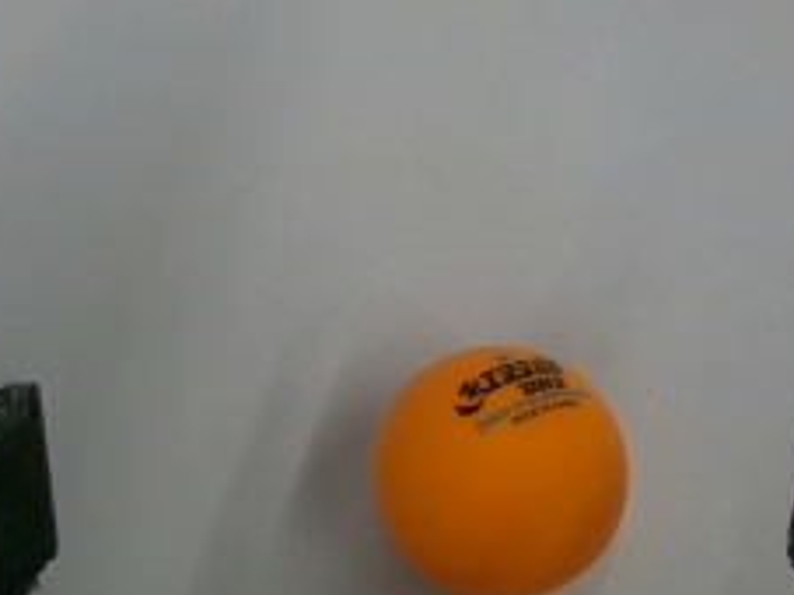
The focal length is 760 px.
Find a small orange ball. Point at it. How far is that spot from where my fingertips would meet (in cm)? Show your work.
Where the fingertips would meet: pixel (418, 411), depth ≈ 11.4 cm
Small orange ball: pixel (498, 453), depth ≈ 11.0 cm
Forward = object depth - fingertip depth = 11.0 - 11.4 = -0.4 cm
Right of the fingertips ≈ 1.1 cm
Down from the fingertips ≈ 0.6 cm
Distance = √(forward² + right² + down²) = √((-0.4)² + 1.1² + 0.6²) = 1.3 cm
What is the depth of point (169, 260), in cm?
15.9
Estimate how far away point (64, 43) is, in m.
0.169
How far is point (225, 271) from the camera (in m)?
0.158
